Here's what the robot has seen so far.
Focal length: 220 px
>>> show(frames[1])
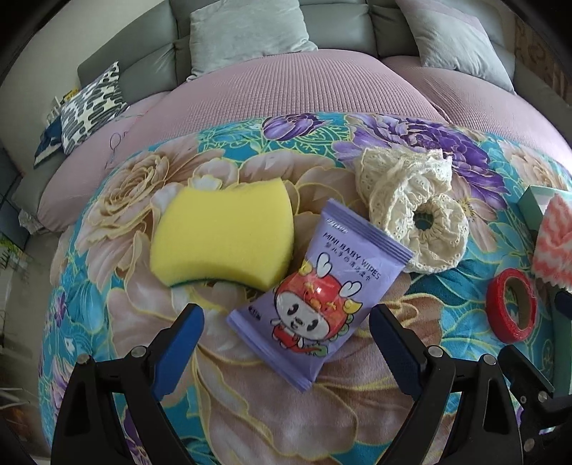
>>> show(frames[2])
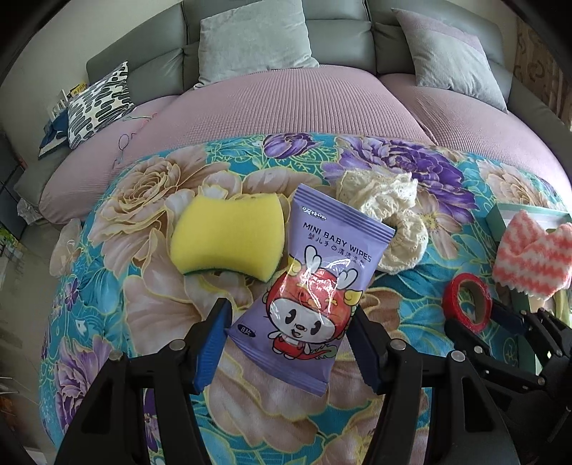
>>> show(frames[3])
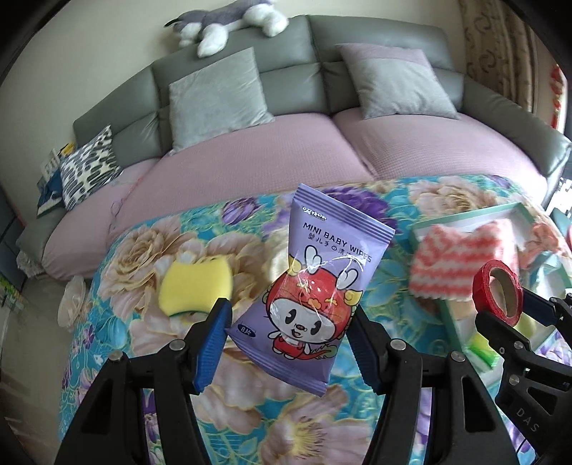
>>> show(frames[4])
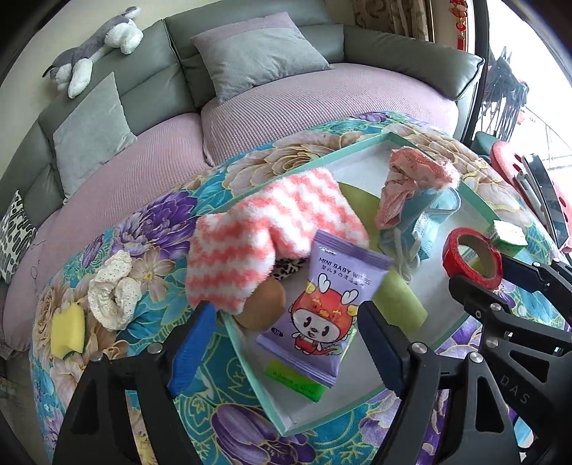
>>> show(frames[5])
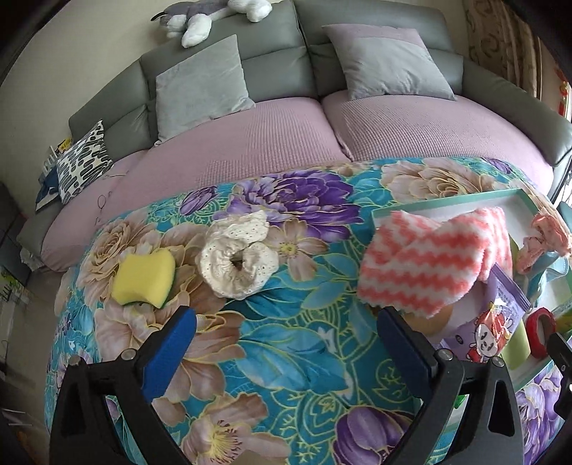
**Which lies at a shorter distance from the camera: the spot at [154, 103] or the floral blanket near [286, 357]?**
The floral blanket near [286, 357]

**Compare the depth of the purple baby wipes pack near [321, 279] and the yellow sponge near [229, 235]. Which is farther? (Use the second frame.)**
The yellow sponge

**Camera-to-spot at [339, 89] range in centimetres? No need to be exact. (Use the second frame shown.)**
38 centimeters

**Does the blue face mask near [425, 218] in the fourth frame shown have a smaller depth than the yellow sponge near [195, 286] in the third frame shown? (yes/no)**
Yes

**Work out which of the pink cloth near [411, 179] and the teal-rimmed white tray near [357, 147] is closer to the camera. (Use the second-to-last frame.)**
The pink cloth

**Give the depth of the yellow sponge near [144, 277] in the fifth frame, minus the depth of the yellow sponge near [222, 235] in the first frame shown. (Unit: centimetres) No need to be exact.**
10 centimeters

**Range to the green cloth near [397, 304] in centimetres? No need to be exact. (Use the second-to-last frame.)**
16 centimeters

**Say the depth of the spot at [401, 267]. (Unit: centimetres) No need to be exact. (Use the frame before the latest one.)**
18 centimeters

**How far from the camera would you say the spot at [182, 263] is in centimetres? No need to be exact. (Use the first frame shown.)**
13 centimeters

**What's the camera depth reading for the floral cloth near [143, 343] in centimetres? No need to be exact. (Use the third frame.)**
24 centimeters

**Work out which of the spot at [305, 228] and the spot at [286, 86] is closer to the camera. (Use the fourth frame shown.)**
The spot at [305, 228]

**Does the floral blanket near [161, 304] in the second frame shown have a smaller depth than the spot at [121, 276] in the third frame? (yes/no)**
Yes

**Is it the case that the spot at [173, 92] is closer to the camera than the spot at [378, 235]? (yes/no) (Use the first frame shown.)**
No

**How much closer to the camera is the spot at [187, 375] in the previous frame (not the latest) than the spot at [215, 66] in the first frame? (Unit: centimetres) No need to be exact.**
39 centimeters

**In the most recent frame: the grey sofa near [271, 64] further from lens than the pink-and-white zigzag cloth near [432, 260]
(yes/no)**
Yes

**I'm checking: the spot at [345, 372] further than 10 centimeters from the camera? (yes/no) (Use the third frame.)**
Yes

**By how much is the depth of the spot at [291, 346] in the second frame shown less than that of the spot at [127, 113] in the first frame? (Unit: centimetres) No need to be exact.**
46 centimeters

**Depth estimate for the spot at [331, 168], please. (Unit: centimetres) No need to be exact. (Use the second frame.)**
25 centimeters

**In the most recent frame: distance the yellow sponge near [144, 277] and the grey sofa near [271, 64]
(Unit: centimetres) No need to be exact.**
85 centimeters

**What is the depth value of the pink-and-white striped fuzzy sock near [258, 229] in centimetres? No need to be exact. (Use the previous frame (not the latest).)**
14 centimeters

